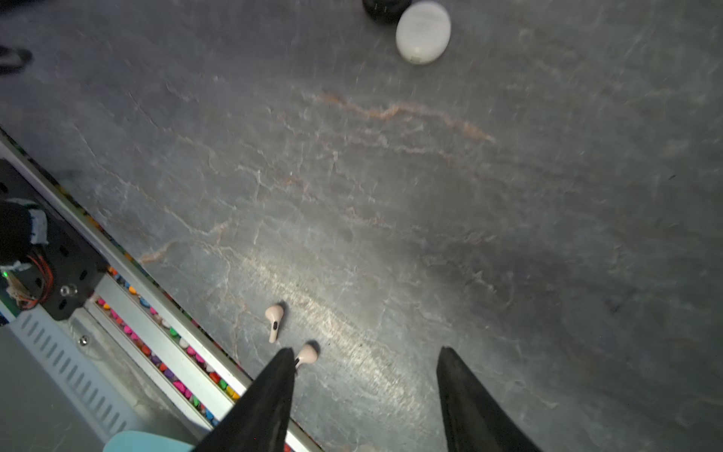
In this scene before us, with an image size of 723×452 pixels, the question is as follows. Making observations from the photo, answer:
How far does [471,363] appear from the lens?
21.5 cm

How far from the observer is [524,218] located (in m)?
0.221

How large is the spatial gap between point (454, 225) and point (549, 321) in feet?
0.345

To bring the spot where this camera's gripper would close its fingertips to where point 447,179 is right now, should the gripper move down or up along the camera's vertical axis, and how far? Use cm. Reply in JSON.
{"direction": "up", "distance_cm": 8.3}

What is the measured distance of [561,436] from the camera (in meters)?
0.202

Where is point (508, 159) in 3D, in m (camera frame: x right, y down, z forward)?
(0.128, -0.048, 0.227)

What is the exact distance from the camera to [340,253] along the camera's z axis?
237 mm

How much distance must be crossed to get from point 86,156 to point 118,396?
24.1cm

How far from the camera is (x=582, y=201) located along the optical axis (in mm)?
217

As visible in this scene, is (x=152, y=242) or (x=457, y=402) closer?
(x=457, y=402)

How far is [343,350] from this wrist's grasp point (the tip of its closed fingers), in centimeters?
14.8

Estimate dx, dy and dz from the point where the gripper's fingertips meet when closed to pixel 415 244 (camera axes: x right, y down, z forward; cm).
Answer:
(4.6, -2.8, 13.5)

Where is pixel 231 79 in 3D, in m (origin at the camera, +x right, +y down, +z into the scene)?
(-0.143, -0.137, 0.270)

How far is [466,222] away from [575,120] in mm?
127

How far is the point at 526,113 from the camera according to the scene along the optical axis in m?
0.230

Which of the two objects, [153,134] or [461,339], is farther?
[153,134]

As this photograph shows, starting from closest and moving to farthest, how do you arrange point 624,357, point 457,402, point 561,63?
point 457,402 → point 624,357 → point 561,63

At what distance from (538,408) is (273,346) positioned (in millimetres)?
231

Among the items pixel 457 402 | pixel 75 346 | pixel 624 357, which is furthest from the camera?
pixel 75 346

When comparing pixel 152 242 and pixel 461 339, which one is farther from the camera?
pixel 152 242

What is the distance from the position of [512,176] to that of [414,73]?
5.08 inches

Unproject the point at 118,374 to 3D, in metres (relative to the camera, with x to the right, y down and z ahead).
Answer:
(-0.244, 0.146, 0.251)

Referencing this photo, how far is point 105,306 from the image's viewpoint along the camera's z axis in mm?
269

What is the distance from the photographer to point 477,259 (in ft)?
0.729

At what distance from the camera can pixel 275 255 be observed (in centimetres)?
24.5

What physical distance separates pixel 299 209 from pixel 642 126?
31.0 centimetres

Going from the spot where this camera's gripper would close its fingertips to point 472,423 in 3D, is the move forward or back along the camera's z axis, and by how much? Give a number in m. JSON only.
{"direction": "back", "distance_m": 0.028}
